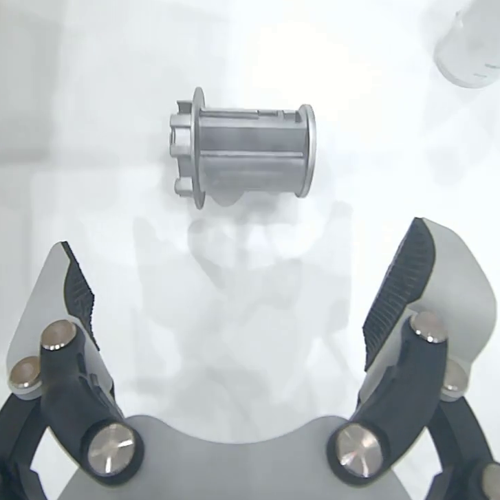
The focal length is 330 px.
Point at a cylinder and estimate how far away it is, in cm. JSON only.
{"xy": [228, 152], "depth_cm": 15.2}
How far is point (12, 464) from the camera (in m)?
0.07
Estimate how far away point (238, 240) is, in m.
0.20
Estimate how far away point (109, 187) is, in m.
0.20
